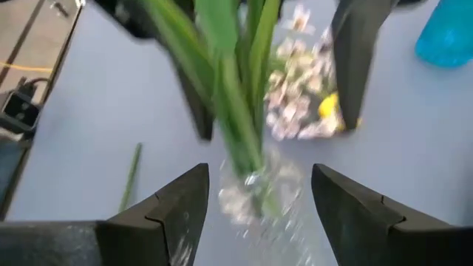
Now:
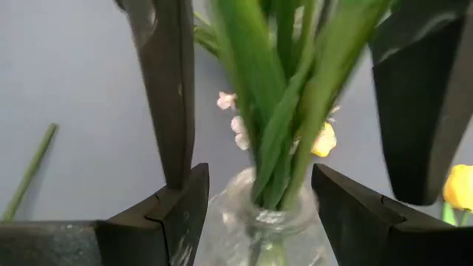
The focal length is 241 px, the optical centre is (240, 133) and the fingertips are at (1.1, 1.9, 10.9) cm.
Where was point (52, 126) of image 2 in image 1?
[138, 146]
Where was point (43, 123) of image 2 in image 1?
[132, 144]
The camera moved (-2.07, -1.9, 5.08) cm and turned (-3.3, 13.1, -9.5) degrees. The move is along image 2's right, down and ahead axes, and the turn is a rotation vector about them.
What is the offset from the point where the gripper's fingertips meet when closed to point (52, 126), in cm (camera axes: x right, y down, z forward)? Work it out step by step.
Match in image 1: (138, 146)
Lens distortion: small, but the parallax is too slight for a reliable depth
Depth by eye ≈ 23.1 cm
Right of the camera ≈ -18.3 cm
Down from the camera ≈ -0.7 cm
From the fingertips = (right, down, depth) - fingertips = (-18.3, -0.7, 23.1) - (1.1, 1.9, 10.9) = (-19.4, -2.6, 12.2) cm
If I closed now, would that point be between the fingertips? no
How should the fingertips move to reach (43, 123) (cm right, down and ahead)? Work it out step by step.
Match in image 1: (132, 144)
Lens distortion: small, but the parallax is too slight for a reliable depth
Depth by eye ≈ 23.2 cm
Right of the camera ≈ -19.3 cm
Down from the camera ≈ -1.1 cm
From the fingertips = (right, down, depth) - fingertips = (-19.3, -1.1, 23.2) - (1.1, 1.9, 10.9) = (-20.4, -3.0, 12.3) cm
If I closed now, would that point be between the fingertips? no
